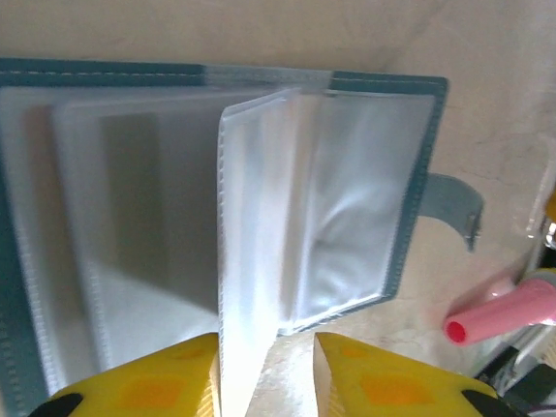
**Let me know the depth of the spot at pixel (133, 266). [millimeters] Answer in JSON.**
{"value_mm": 110}

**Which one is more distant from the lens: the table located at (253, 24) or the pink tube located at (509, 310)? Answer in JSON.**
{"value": "pink tube"}

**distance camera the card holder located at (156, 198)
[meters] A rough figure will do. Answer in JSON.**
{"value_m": 0.11}

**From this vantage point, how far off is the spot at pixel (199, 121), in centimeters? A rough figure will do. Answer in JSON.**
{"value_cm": 11}

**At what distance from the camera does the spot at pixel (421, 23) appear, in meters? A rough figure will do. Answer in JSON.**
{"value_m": 0.15}

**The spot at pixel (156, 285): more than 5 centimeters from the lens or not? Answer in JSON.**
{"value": true}

